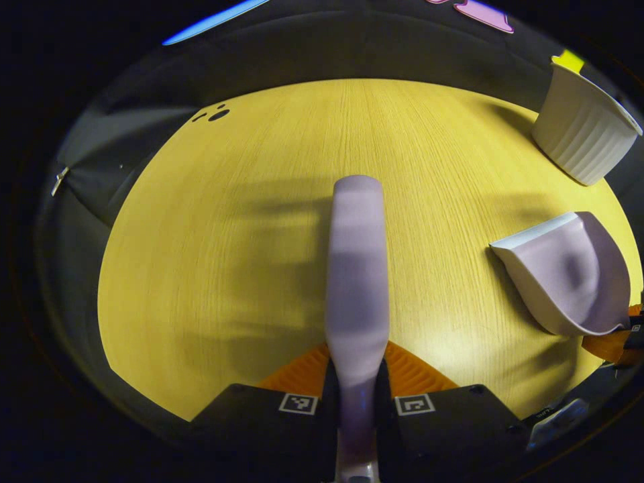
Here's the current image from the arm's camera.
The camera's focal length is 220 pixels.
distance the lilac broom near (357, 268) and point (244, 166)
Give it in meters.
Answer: 0.231
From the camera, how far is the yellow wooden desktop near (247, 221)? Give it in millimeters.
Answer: 216
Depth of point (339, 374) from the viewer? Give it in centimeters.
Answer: 9.3
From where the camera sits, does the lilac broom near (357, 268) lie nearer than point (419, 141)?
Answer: yes
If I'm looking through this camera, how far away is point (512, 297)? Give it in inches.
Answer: 5.4
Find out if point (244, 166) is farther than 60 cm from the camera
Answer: no
